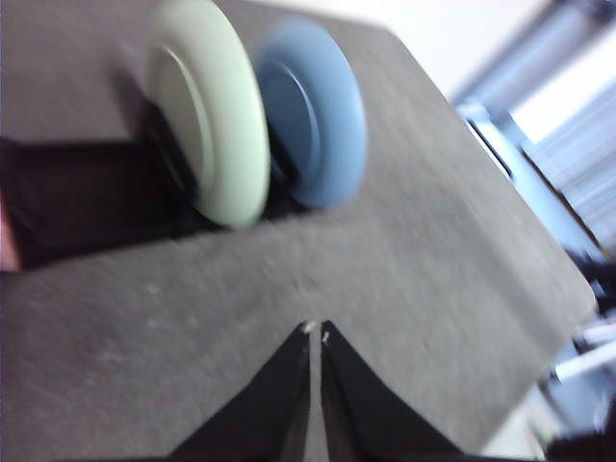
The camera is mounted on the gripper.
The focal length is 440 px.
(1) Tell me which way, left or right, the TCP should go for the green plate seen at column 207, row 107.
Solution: Left, no doubt.
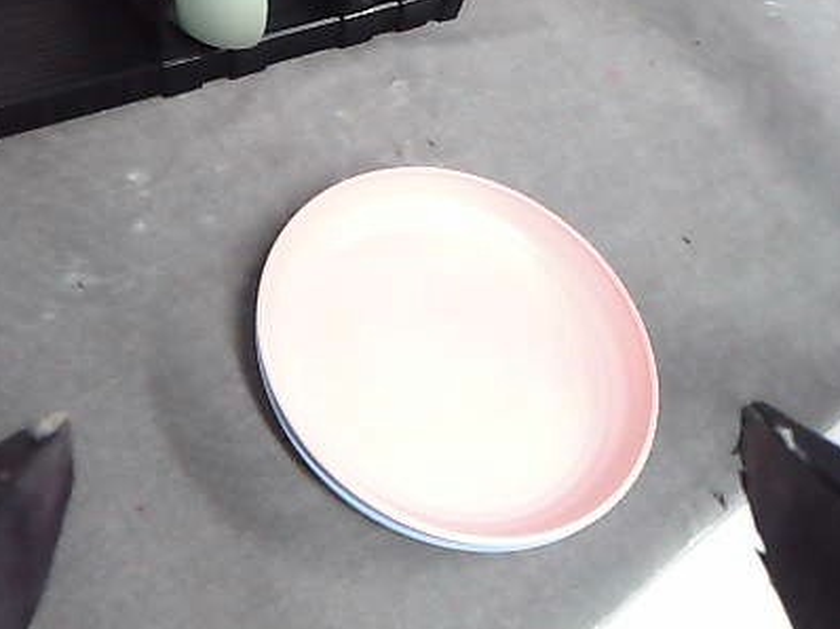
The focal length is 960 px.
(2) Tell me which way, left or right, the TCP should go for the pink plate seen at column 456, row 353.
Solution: Right, no doubt.
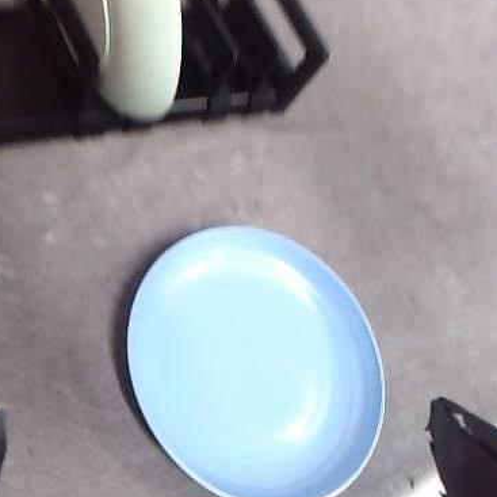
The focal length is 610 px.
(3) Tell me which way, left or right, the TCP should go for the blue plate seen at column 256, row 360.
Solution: Right, no doubt.
